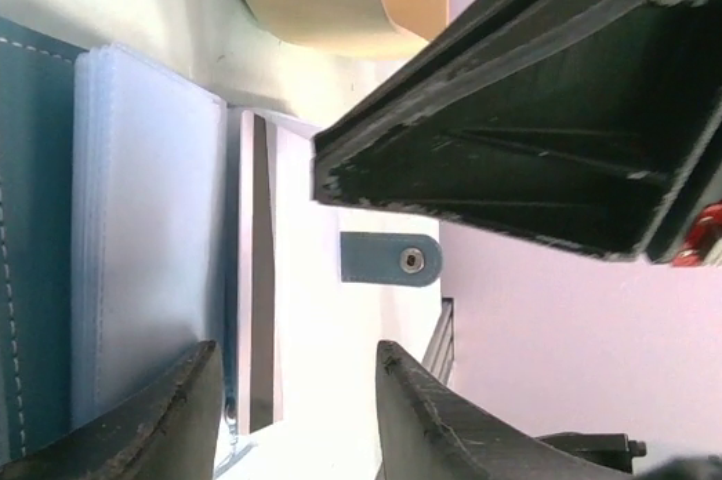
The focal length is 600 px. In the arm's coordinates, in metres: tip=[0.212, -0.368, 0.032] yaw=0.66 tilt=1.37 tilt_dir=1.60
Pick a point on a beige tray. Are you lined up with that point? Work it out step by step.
Beige tray: at (345, 2)
Where the gripper would land if lowered vertically: (244, 352)
Gap right in the image ≈ 0.017 m
Gap up in the image ≈ 0.097 m
Image right, in the arm's axes = (cos(yaw), sin(yaw)) = (cos(0.66), sin(0.66)) = (0.790, 0.613)
Image up, in the arm's axes = (-sin(yaw), cos(yaw)) = (-0.613, 0.790)
Move = gap right * image right + gap up * image up = 0.017 * (0.790, 0.613) + 0.097 * (-0.613, 0.790) = (-0.046, 0.087) m
New position = tip + move = (0.212, -0.368) + (-0.046, 0.087) = (0.166, -0.281) m
Length of the move = sqrt((-0.046)^2 + 0.087^2) = 0.098 m
Lined up (within 0.02 m)? 0.098 >= 0.02, so no
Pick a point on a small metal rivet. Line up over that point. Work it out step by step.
Small metal rivet: at (410, 257)
Where the gripper would land if lowered vertically: (244, 352)
Gap right in the image ≈ 0.107 m
Gap up in the image ≈ 0.031 m
Image right, in the arm's axes = (cos(yaw), sin(yaw)) = (cos(0.66), sin(0.66)) = (0.790, 0.613)
Image up, in the arm's axes = (-sin(yaw), cos(yaw)) = (-0.613, 0.790)
Move = gap right * image right + gap up * image up = 0.107 * (0.790, 0.613) + 0.031 * (-0.613, 0.790) = (0.066, 0.090) m
New position = tip + move = (0.212, -0.368) + (0.066, 0.090) = (0.278, -0.278) m
Length of the move = sqrt(0.066^2 + 0.090^2) = 0.112 m
Already lined up (within 0.02 m)? 0.112 >= 0.02, so no
